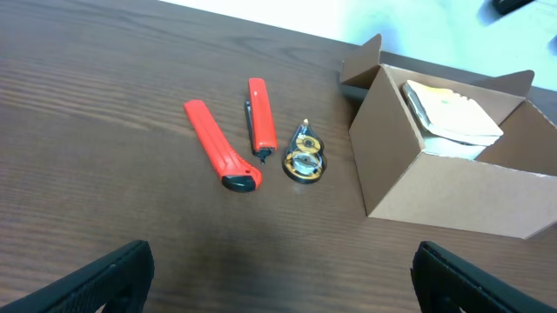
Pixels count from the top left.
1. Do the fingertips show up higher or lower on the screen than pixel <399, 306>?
The fingertips are higher in the image.
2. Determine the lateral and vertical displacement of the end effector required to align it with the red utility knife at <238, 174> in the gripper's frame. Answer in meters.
It's 0.039 meters left and 0.060 meters down.
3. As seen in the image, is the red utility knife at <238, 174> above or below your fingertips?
The red utility knife at <238, 174> appears above the fingertips in the image.
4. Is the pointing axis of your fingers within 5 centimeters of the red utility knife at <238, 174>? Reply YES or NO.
NO.
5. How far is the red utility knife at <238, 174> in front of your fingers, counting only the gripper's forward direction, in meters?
Roughly 0.162 meters ahead of the tips.
